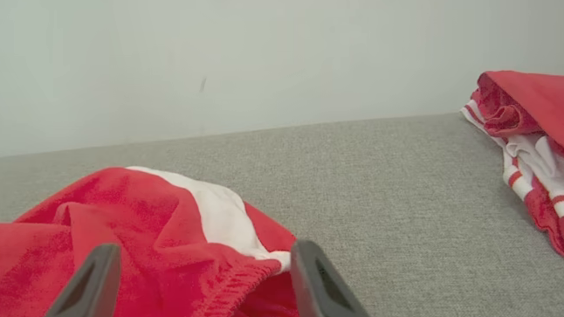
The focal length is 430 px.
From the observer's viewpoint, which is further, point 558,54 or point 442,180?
point 558,54

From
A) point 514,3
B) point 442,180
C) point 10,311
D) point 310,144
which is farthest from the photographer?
point 514,3

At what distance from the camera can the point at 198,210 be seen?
20.2 cm

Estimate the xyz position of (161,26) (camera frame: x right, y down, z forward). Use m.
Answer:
(-0.142, -0.153, 0.525)

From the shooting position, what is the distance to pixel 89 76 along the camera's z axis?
0.55 metres

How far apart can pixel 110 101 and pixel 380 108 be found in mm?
341

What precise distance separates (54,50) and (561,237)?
0.55 m

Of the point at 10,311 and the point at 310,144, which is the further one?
the point at 310,144

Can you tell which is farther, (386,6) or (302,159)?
(386,6)

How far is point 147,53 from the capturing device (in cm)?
53.8

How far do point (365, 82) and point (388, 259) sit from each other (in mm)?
363

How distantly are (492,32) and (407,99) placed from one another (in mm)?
106

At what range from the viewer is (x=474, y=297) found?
197 millimetres

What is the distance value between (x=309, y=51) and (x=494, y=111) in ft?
0.81

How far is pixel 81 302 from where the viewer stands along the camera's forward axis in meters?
0.08

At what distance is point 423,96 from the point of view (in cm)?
56.0

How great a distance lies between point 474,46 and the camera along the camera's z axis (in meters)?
0.54

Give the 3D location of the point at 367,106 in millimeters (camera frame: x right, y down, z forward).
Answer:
(102, -60, 566)

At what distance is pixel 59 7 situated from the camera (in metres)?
0.51

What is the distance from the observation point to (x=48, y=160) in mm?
357

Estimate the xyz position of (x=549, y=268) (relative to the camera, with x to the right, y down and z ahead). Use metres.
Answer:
(0.124, 0.051, 0.211)

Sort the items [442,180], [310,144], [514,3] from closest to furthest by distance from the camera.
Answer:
[442,180] < [310,144] < [514,3]

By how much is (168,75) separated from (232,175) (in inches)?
10.94
